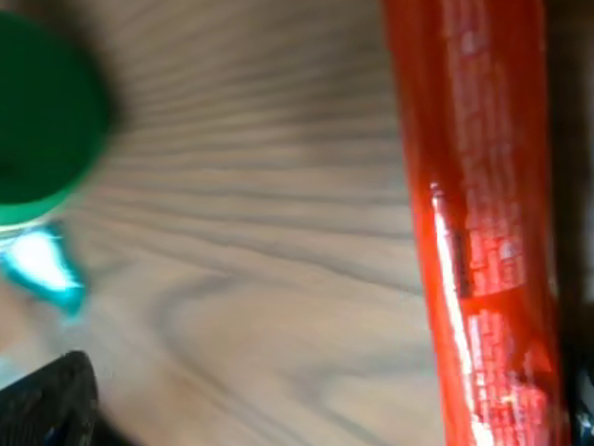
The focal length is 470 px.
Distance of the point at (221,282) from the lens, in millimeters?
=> Looks like 172 mm.
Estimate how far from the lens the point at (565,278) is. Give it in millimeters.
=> Depth: 84 mm.
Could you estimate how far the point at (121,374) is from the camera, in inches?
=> Roughly 12.9 in.
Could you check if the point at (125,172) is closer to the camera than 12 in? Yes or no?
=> Yes
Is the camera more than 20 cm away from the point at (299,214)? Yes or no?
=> No
